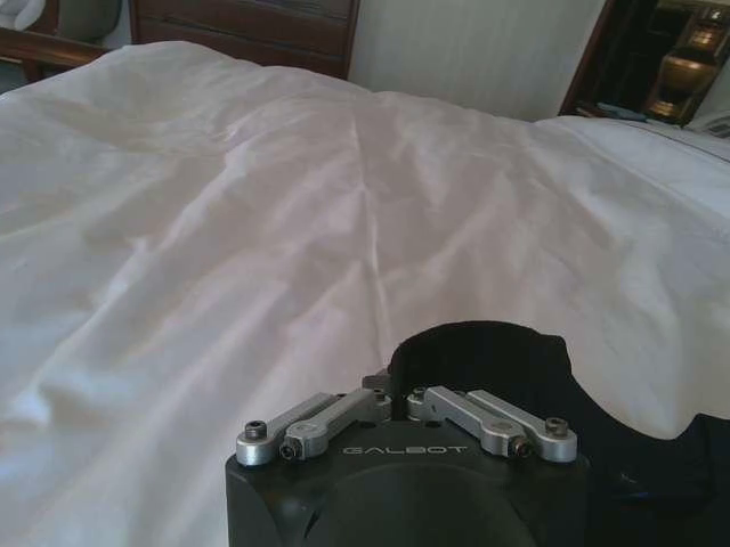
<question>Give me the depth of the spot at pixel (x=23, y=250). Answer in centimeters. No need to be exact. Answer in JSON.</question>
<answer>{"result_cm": 33}</answer>
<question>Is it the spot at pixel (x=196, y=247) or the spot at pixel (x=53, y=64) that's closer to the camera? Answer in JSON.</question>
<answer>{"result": "spot at pixel (x=196, y=247)"}</answer>
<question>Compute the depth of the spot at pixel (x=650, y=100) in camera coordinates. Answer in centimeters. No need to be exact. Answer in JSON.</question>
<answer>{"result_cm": 207}</answer>
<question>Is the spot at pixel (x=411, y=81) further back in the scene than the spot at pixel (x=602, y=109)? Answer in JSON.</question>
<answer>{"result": true}</answer>
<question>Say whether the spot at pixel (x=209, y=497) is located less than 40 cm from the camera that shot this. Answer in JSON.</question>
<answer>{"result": true}</answer>
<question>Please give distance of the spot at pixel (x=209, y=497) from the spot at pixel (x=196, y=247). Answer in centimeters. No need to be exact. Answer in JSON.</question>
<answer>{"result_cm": 23}</answer>
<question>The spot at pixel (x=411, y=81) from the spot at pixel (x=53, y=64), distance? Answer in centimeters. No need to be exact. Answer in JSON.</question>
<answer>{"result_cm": 235}</answer>
